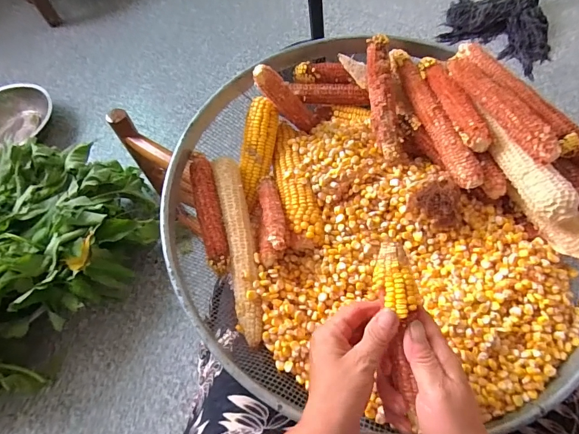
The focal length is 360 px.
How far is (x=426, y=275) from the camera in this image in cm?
42.0

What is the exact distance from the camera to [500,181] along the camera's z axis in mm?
418

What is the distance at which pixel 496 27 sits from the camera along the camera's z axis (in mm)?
1115

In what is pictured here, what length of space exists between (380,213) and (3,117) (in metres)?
1.142

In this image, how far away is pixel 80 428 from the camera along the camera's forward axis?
0.713m

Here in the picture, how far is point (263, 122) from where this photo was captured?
48.0 cm

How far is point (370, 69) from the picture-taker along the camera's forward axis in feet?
1.560

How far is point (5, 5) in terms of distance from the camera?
1.337 meters

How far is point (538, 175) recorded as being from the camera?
0.382 meters

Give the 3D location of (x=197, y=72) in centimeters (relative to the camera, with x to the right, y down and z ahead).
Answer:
(-29.1, -45.7, 113.9)

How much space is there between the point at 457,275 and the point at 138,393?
0.666m

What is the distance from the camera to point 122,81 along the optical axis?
3.737ft

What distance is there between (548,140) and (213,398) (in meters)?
0.451

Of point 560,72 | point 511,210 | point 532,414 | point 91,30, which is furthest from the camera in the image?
point 91,30

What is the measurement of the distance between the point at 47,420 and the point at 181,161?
2.143 feet

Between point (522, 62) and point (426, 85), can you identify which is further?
point (522, 62)

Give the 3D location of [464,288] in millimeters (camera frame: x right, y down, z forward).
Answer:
(193, 79, 396)

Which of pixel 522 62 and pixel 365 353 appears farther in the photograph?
pixel 522 62

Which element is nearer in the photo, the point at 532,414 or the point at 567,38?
the point at 532,414

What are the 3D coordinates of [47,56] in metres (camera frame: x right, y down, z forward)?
(-0.805, -0.536, 1.205)

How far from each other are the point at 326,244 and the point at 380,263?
0.126 meters

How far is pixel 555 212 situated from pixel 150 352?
29.82 inches

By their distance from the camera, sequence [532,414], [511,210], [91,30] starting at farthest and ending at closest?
[91,30] > [511,210] > [532,414]
